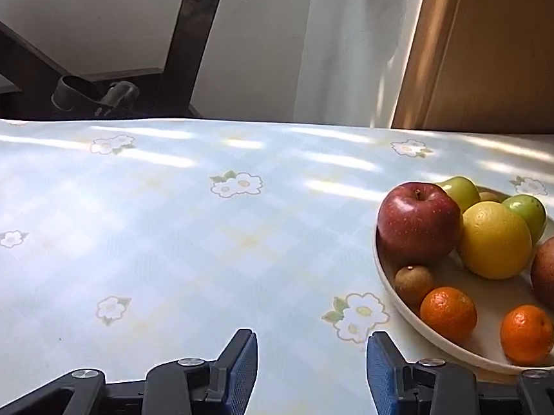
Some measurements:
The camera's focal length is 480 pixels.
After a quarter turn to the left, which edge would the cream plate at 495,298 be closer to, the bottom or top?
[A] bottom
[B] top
B
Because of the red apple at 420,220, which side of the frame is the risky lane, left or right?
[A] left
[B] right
B
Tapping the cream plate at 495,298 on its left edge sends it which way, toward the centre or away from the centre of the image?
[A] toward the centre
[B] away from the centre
B
